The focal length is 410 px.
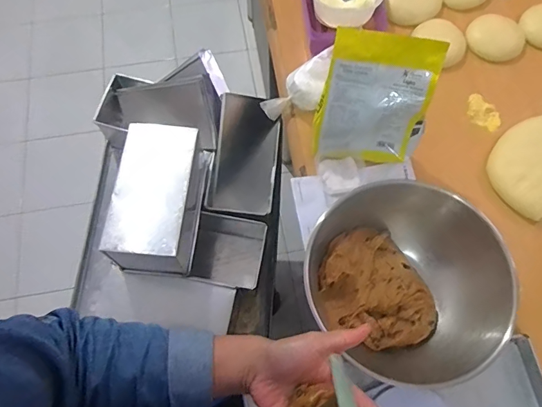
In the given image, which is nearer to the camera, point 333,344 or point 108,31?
point 333,344

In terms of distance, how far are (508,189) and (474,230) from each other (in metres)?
0.197

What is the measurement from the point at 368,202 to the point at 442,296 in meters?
0.169

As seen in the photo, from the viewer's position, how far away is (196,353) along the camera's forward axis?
39.2 centimetres

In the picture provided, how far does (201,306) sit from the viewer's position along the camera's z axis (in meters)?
0.753

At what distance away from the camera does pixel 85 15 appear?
6.034 feet

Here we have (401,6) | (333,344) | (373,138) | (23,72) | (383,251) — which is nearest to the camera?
(333,344)

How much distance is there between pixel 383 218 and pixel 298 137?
0.234 meters

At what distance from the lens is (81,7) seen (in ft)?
6.053

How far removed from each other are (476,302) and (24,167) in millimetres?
1621

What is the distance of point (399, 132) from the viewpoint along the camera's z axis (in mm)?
669

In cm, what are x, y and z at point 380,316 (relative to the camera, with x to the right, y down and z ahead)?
(15.2, 15.7, 57.4)

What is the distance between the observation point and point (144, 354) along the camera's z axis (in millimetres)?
389

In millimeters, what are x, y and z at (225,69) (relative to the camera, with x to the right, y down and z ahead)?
(-195, -575, 1776)

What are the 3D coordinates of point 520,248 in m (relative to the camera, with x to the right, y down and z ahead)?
(0.400, 0.073, 0.662)

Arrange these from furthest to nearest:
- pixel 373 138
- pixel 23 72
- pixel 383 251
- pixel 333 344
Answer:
pixel 23 72
pixel 373 138
pixel 383 251
pixel 333 344

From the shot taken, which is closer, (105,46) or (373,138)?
(373,138)

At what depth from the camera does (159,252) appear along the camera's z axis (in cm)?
64.6

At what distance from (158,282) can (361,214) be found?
39.3 centimetres

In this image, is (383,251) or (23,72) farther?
(23,72)

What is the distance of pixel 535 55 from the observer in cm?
79.3

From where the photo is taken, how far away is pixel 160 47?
1.795 meters

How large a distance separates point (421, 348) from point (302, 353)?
274mm
